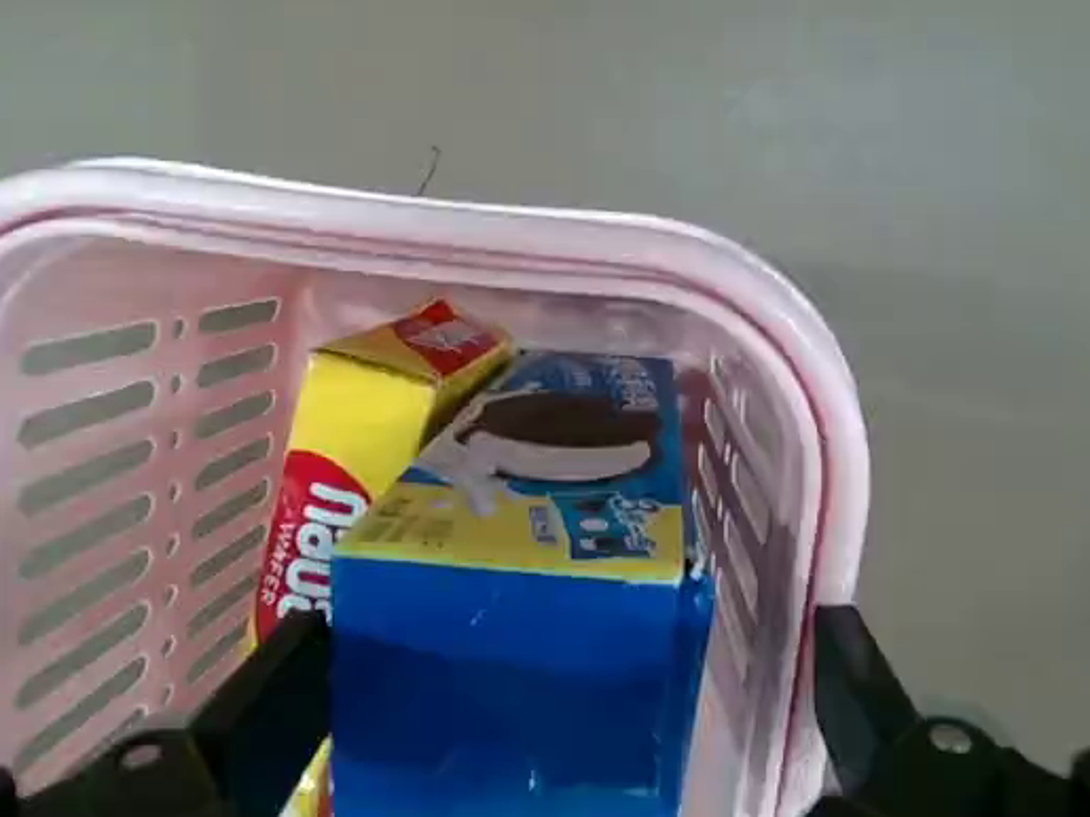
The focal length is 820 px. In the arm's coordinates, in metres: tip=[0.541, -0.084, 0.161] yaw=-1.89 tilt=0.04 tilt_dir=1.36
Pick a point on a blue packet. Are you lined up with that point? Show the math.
Blue packet: pixel (515, 659)
Spot straight below the gripper: (579, 612)
Error right in the picture: about -0.009 m
Error up in the picture: about 0.001 m
Picture right, in the arm's axes = (cos(yaw), sin(yaw)) = (cos(-1.89), sin(-1.89)) = (-0.314, -0.949)
Picture up, in the arm's axes = (-sin(yaw), cos(yaw)) = (0.949, -0.314)
Move = error right * picture right + error up * picture up = -0.009 * (-0.314, -0.949) + 0.001 * (0.949, -0.314) = (0.004, 0.008) m
Goal = tip + move = (0.541, -0.084) + (0.004, 0.008) = (0.545, -0.076) m
Distance to move = sqrt(0.004^2 + 0.008^2) = 0.009 m
Lined up (within 0.02 m)? 0.009 < 0.02, so yes
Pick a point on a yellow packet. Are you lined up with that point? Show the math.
Yellow packet: pixel (348, 470)
Spot straight below the gripper: (579, 612)
Error right in the picture: about -0.069 m
Error up in the picture: about 0.008 m
Picture right, in the arm's axes = (cos(yaw), sin(yaw)) = (cos(-1.89), sin(-1.89)) = (-0.314, -0.949)
Picture up, in the arm's axes = (-sin(yaw), cos(yaw)) = (0.949, -0.314)
Move = error right * picture right + error up * picture up = -0.069 * (-0.314, -0.949) + 0.008 * (0.949, -0.314) = (0.029, 0.063) m
Goal = tip + move = (0.541, -0.084) + (0.029, 0.063) = (0.570, -0.021) m
Distance to move = sqrt(0.029^2 + 0.063^2) = 0.069 m
Lined up (within 0.02 m)? 0.069 >= 0.02, so no
